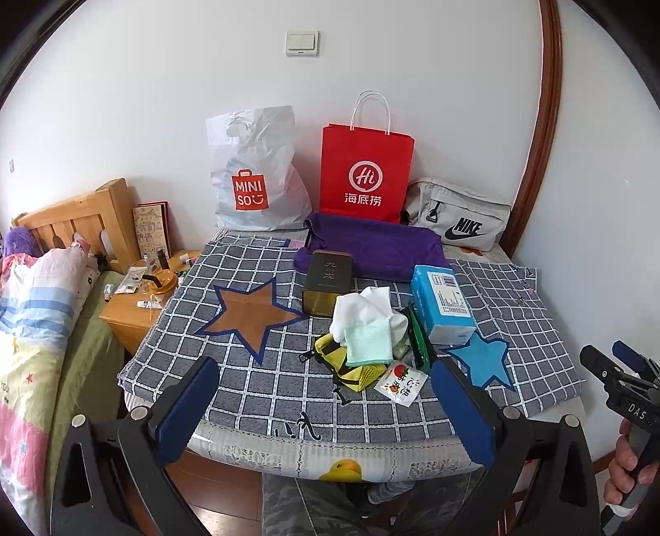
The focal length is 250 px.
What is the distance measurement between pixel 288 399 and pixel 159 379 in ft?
0.646

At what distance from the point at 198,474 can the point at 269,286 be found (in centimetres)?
84.7

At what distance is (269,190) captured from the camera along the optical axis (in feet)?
1.764

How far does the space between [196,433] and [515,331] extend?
0.624 meters

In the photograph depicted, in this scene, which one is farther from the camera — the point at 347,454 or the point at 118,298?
the point at 118,298

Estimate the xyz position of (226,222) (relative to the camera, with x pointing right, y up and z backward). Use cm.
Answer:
(-26.7, 17.2, -63.1)

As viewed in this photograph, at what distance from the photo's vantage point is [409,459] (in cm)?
26.7

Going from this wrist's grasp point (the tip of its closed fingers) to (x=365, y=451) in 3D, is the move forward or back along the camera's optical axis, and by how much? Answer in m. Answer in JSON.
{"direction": "forward", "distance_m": 0.147}

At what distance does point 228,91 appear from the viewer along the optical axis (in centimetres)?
52.3

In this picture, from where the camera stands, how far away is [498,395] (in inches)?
12.92

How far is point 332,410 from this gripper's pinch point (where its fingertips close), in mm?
230

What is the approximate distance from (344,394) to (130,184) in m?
0.990

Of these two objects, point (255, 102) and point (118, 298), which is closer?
point (255, 102)

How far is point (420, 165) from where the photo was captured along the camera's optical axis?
671mm

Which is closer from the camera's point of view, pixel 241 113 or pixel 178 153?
pixel 241 113

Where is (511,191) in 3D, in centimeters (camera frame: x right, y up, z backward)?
(66.8, 34.4, -68.7)

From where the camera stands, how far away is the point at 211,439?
26.6cm

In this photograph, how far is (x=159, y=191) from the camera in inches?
28.23

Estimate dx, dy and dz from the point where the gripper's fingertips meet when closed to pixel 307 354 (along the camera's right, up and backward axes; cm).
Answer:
(-2.7, -6.9, -24.7)

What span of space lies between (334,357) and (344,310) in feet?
0.261

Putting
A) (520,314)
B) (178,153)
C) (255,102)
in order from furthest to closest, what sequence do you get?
(178,153) > (255,102) > (520,314)

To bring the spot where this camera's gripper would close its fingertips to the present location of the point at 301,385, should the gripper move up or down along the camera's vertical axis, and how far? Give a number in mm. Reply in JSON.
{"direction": "down", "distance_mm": 107}

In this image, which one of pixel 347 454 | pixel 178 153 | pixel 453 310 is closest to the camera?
pixel 347 454

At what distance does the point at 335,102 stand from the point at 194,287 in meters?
0.592

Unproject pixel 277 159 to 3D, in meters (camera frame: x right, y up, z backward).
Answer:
(-0.107, 0.278, -0.500)

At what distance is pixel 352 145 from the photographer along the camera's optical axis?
54.2 centimetres

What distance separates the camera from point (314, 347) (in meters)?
0.395
